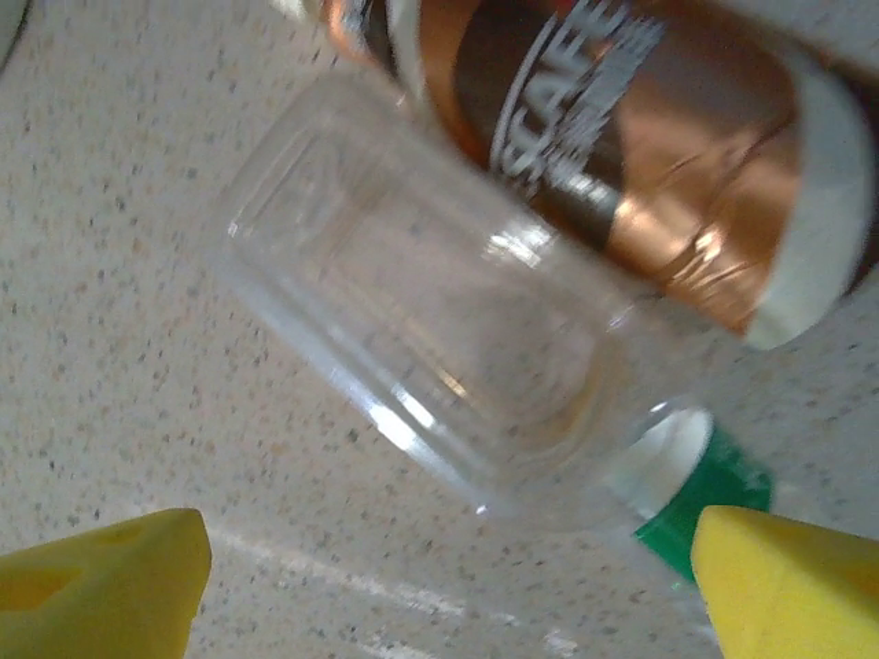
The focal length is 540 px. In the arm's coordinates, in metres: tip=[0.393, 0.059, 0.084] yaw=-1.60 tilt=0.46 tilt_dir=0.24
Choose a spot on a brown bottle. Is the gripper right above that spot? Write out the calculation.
Brown bottle: at (632, 151)
Where the gripper would land: (480, 442)
Offset right in the image ≈ 0.034 m
Offset up in the image ≈ 0.069 m
Image right, in the arm's axes = (cos(yaw), sin(yaw)) = (cos(-1.60), sin(-1.60)) = (-0.029, -1.000)
Image up, in the arm's axes = (-sin(yaw), cos(yaw)) = (1.000, -0.029)
Move = offset right · image right + offset up · image up = 0.034 · (-0.029, -1.000) + 0.069 · (1.000, -0.029) = (0.068, -0.036) m
Goal = tip + move = (0.393, 0.059) + (0.068, -0.036) = (0.461, 0.023) m
Length of the move = √(0.068² + (-0.036)²) = 0.077 m
Lined up (within 0.02 m)? 0.077 ≥ 0.02, so no
